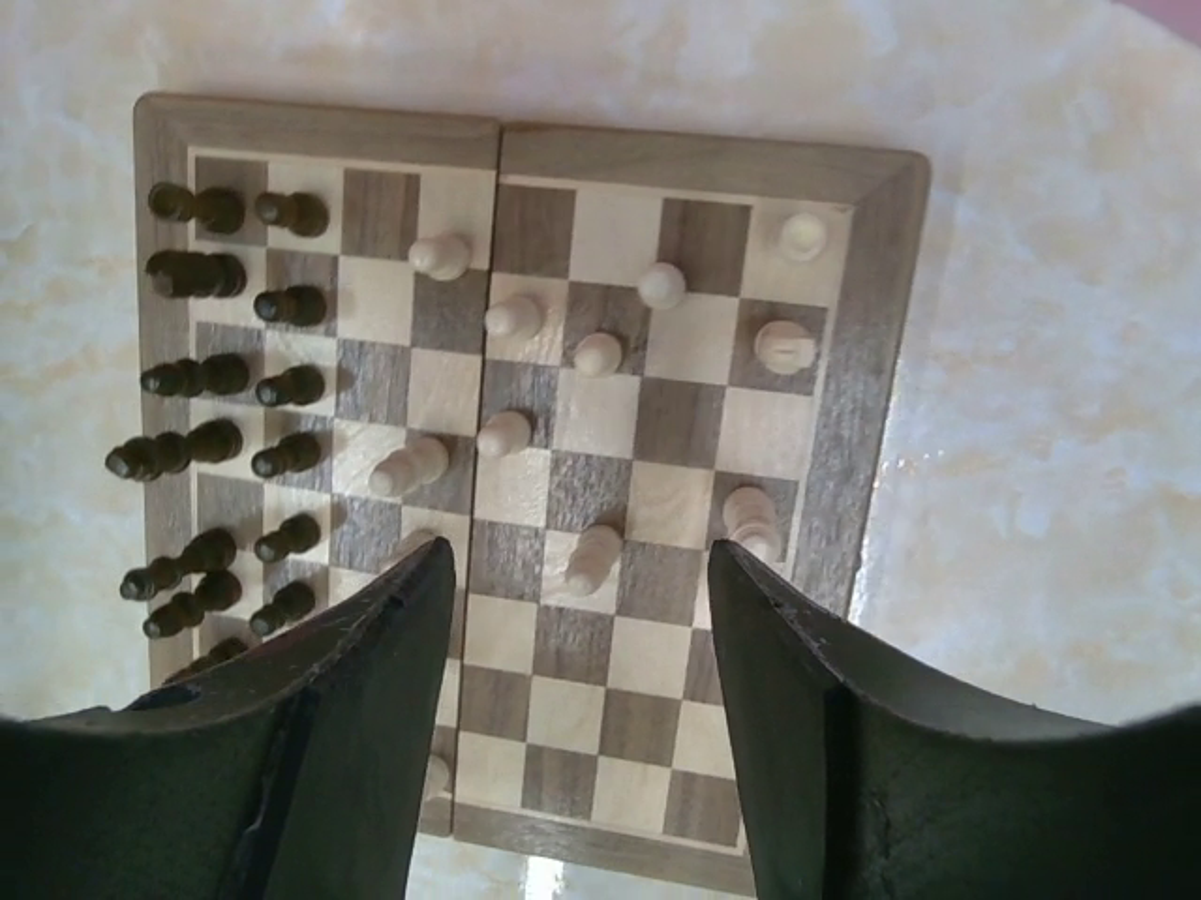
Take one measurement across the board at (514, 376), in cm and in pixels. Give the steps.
Actual span ≈ 28.5 cm
Opposite edges: (479, 840), (534, 126)
Span in pixels = √((534 − 479)² + (840 − 126)²) = 716 px
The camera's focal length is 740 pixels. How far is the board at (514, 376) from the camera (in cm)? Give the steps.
Depth = focal length × actual span / span in pixels = 740 × 28.5 / 716 = 29.5 cm
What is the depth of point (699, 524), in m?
0.27
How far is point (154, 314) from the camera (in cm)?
28.8
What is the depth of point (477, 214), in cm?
25.9
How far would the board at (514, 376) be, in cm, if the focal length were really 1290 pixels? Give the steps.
Depth = focal length × actual span / span in pixels = 1290 × 28.5 / 716 = 51.3 cm
